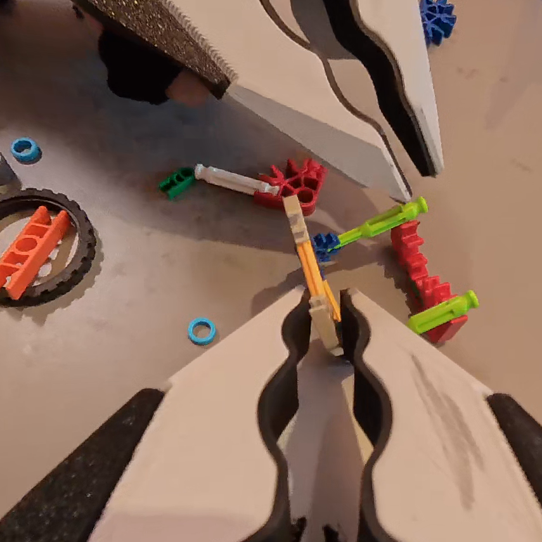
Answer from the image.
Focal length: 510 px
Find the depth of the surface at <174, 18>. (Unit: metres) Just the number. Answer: 0.141
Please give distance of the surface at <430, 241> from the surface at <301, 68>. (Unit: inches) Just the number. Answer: 3.5
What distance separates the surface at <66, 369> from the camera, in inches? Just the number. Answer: 6.9
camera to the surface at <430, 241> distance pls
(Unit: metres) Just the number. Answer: 0.201
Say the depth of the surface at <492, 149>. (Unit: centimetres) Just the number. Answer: 22.5
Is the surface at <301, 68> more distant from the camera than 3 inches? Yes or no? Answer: Yes.
